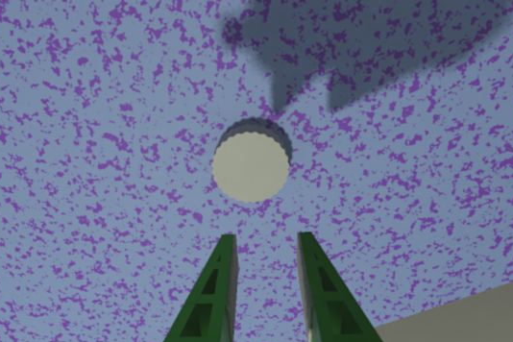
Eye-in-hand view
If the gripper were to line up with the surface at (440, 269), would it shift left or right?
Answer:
right
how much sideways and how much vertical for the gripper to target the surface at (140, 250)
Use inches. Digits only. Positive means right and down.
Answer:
(-3.3, +3.0)
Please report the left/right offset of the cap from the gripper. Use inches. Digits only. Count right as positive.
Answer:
-0.3
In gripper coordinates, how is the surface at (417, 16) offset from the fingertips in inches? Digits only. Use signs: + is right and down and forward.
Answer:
(+3.1, -2.9, +3.9)
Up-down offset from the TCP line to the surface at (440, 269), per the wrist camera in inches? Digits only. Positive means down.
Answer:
+3.6
